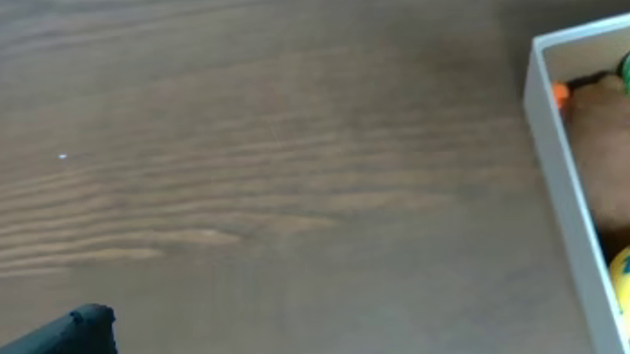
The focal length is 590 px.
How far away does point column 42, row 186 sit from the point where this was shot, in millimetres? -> 500
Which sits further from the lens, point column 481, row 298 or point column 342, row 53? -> point column 342, row 53
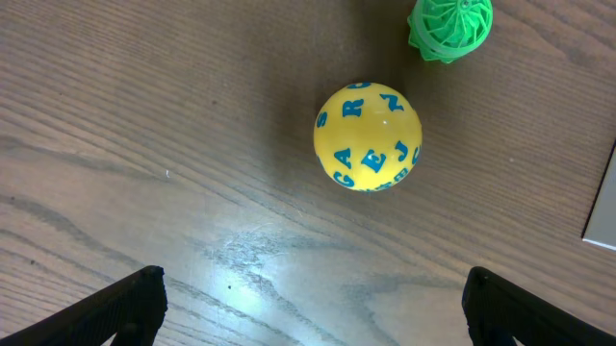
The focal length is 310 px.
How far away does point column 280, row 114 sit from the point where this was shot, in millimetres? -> 227
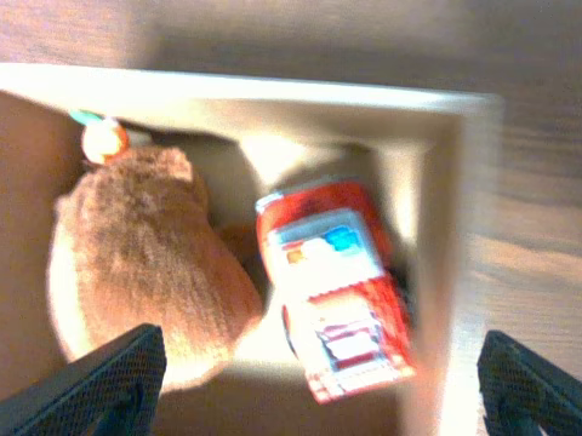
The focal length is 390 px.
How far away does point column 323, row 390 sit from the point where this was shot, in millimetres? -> 163
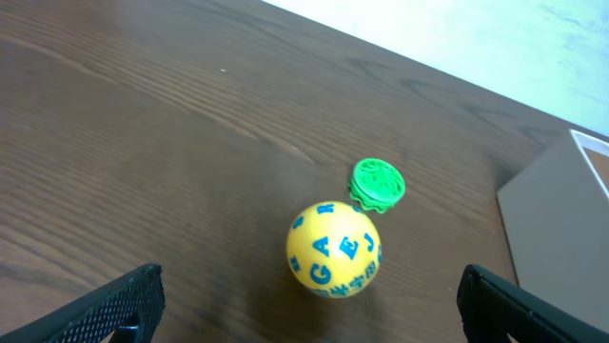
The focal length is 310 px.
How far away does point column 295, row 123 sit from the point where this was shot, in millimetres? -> 351
